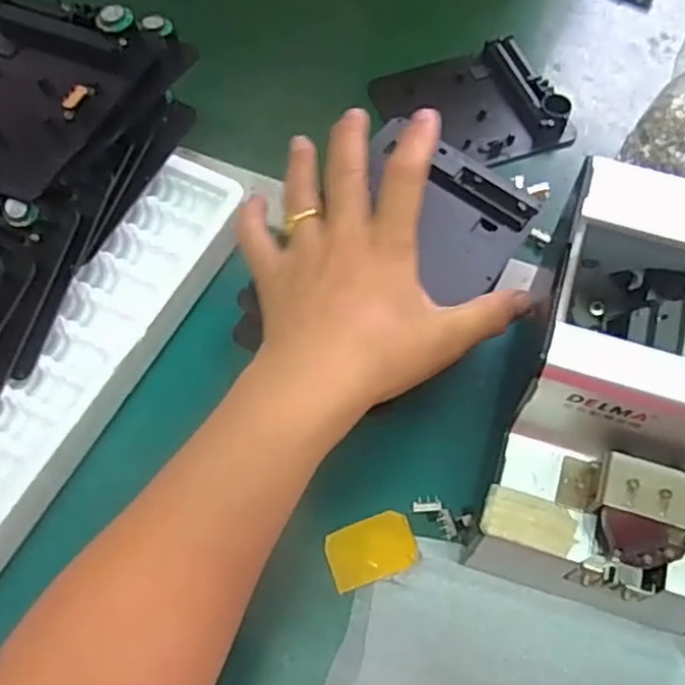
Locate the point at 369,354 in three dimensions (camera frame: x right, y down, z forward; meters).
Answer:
(0.013, 0.006, 0.316)

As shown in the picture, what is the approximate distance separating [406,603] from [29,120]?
1.117 ft

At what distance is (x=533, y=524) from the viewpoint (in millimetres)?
321

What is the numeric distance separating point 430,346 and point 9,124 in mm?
272

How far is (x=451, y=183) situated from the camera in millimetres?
431

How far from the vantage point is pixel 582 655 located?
1.180 feet

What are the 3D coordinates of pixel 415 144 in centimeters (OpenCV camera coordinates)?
(3.7, -10.0, 36.3)

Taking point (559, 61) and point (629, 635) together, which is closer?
point (629, 635)

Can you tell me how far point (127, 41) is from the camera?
1.389ft

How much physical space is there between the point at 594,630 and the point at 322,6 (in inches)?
20.36

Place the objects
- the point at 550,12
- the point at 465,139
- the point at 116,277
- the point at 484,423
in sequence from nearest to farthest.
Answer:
the point at 484,423 → the point at 116,277 → the point at 465,139 → the point at 550,12

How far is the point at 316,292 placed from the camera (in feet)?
1.093

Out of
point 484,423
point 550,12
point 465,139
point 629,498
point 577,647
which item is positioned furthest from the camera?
point 550,12

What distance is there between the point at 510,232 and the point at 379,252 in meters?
0.116

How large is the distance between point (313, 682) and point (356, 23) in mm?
501

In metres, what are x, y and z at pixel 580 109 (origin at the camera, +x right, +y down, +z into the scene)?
(0.189, -0.184, 0.562)

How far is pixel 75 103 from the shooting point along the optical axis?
410mm

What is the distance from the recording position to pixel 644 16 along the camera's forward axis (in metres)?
0.621

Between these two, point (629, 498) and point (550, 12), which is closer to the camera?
point (629, 498)

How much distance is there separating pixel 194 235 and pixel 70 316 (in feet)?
0.300

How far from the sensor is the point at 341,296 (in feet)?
1.078

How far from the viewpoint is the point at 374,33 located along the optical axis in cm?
60.0

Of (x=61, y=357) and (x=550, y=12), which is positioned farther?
(x=550, y=12)
